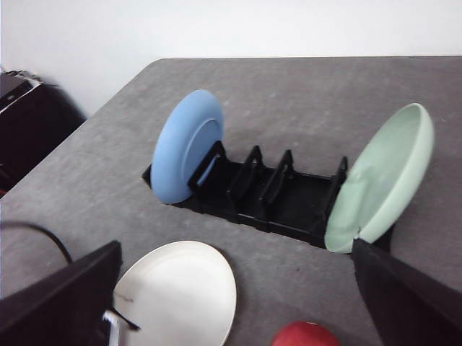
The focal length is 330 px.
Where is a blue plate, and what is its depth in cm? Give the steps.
Location: (193, 126)
Opposite edges: (157, 196), (212, 96)
Apparent size = √((212 − 157)² + (196 − 96)²) = 114 px
Real size ≈ 18.0 cm
Distance = focal length × real size / apparent size = 330 × 18.0 / 114 = 52.1 cm
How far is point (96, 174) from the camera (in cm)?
75.8
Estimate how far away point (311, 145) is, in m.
0.603
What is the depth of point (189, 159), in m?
0.505
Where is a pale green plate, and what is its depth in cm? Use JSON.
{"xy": [385, 176], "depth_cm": 43.2}
